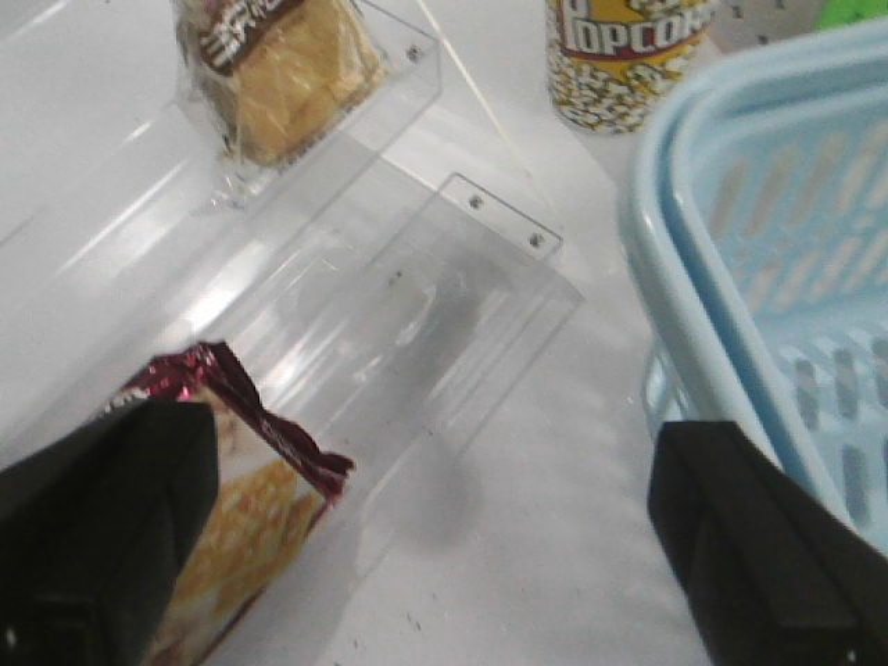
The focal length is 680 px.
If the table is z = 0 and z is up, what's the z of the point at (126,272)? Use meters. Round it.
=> It's 0.00 metres up.
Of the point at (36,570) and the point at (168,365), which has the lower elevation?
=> The point at (168,365) is lower.
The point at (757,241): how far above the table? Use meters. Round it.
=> It's 0.10 metres up.
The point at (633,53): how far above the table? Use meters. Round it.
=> Its height is 0.07 metres.
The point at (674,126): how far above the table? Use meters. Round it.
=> Its height is 0.19 metres.
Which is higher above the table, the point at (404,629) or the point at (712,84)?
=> The point at (712,84) is higher.
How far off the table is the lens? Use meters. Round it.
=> The camera is at 0.36 metres.
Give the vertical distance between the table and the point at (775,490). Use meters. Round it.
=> Its height is 0.26 metres.
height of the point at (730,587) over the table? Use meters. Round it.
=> It's 0.27 metres up.
